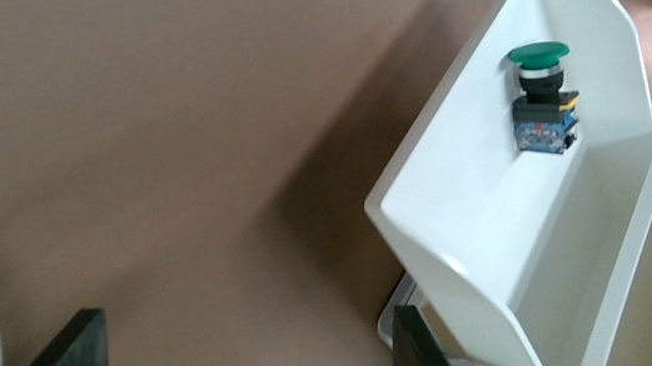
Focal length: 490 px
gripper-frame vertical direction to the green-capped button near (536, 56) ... Up.
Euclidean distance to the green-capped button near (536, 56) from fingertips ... 27.3 cm.
